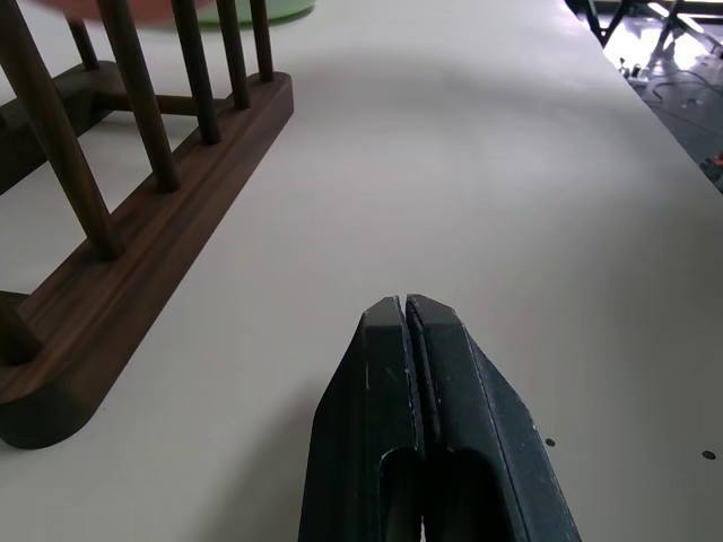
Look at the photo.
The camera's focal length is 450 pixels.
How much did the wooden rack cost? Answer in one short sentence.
The photo can't tell me what the rack cost.
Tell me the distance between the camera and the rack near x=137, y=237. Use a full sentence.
The scene depth at the rack near x=137, y=237 is 141 mm.
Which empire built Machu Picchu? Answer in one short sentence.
Machu Picchu was built by the Inca Empire.
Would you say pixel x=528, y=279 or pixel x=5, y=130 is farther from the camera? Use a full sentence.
Of pixel x=528, y=279 and pixel x=5, y=130, the camera is farther from pixel x=5, y=130.
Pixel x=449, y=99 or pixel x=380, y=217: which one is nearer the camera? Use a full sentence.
From the camera's viewpoint, the closer of pixel x=449, y=99 and pixel x=380, y=217 is pixel x=380, y=217.
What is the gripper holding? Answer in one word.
Nothing
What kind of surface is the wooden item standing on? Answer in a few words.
A plain white tabletop
